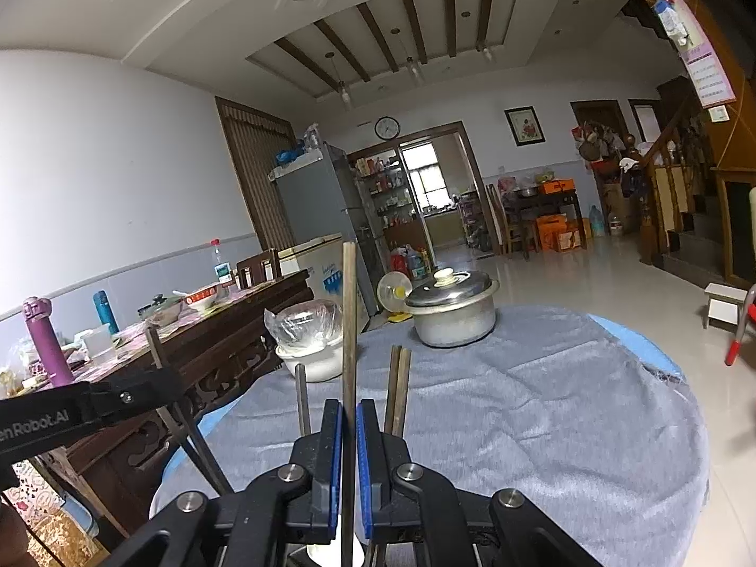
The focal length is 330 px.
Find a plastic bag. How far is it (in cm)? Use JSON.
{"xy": [305, 328], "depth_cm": 65.4}
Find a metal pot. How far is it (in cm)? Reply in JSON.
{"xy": [452, 309], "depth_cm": 58.7}
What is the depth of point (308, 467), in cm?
8.3
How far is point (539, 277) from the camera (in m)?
2.74
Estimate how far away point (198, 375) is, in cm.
66.2
